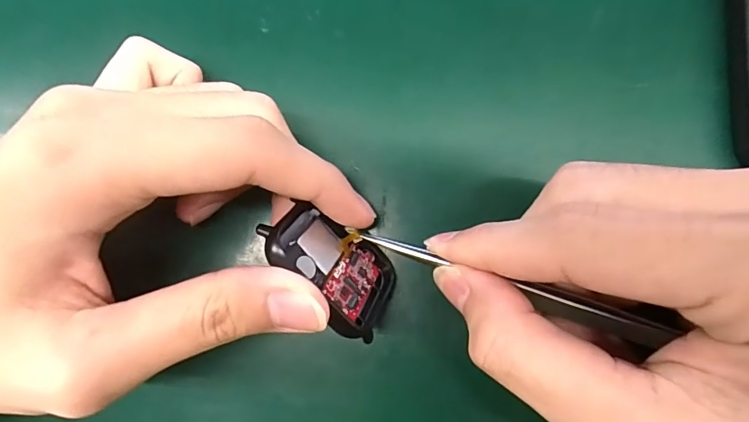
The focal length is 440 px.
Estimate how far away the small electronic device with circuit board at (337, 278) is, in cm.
14.6
